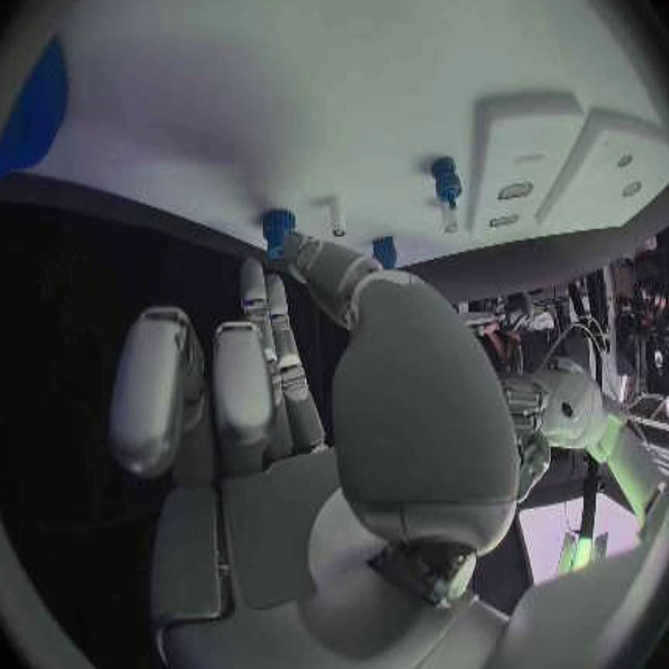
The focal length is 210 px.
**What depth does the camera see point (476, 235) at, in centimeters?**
15.5 centimeters

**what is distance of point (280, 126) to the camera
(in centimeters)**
6.5 centimeters

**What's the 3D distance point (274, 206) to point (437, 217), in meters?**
0.116 meters

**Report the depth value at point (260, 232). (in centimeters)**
13.9 centimeters

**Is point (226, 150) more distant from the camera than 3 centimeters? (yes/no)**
yes

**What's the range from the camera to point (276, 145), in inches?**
2.9 inches

